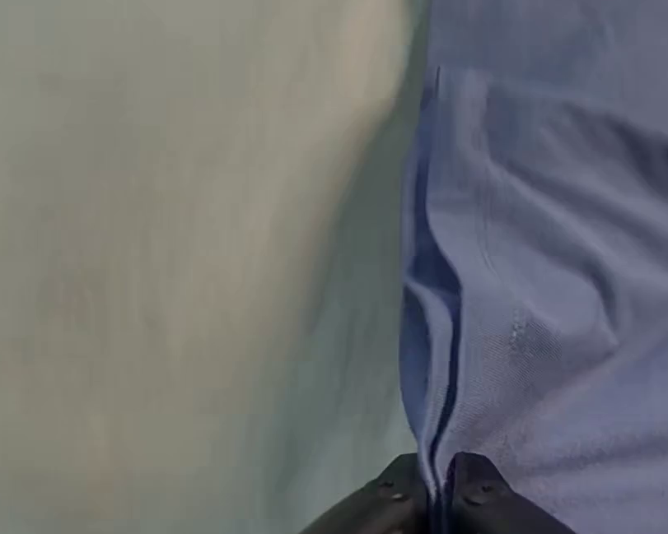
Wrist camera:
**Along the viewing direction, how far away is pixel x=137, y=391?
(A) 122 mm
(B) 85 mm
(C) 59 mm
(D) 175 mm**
(D)

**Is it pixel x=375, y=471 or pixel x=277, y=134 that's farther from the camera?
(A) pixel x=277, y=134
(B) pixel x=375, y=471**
(A)

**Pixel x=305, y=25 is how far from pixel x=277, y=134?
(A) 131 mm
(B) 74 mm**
(B)

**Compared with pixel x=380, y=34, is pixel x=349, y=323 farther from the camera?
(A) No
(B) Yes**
(A)

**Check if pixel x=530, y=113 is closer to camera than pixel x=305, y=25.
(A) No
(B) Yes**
(B)

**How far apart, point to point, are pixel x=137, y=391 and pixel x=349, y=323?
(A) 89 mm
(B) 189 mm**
(A)

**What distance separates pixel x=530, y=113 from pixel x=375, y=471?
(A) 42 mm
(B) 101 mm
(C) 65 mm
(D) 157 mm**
(D)

